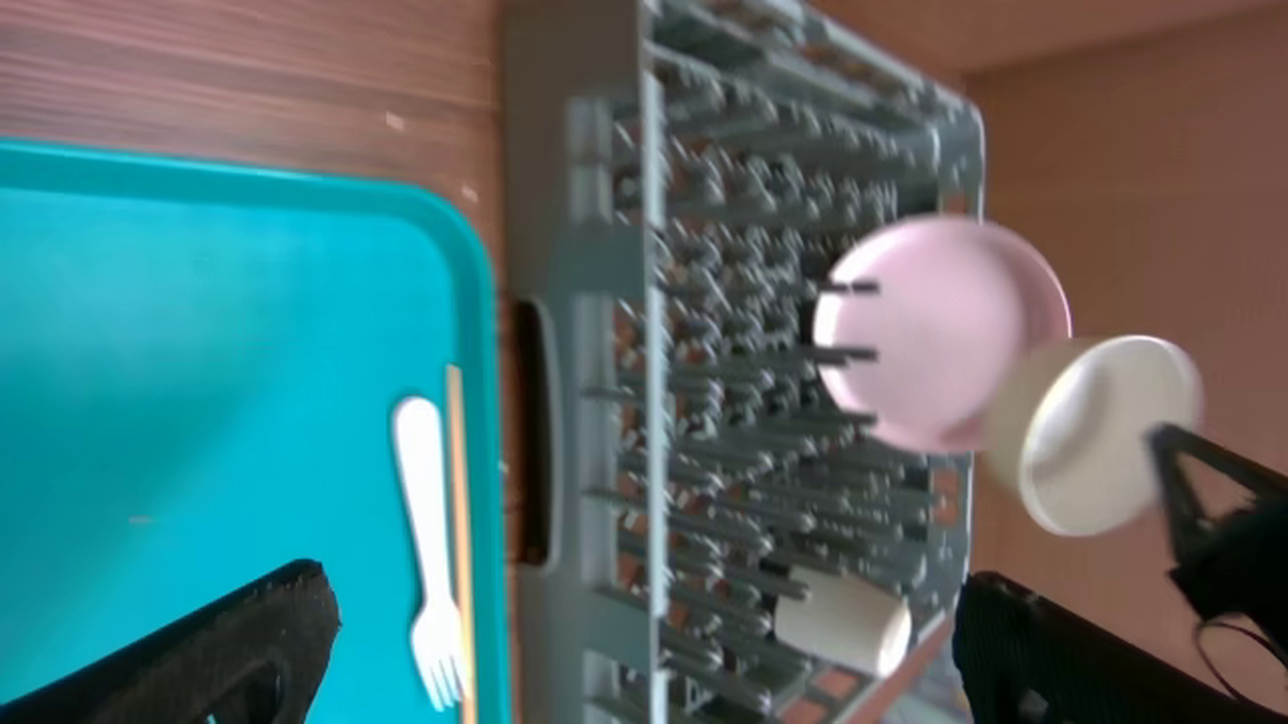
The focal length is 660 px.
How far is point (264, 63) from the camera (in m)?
0.27
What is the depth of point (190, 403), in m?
0.25
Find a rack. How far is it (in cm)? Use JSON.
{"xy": [727, 137], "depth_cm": 43.5}
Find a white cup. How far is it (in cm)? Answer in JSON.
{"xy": [848, 626], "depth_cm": 48.6}
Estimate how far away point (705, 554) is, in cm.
46.5
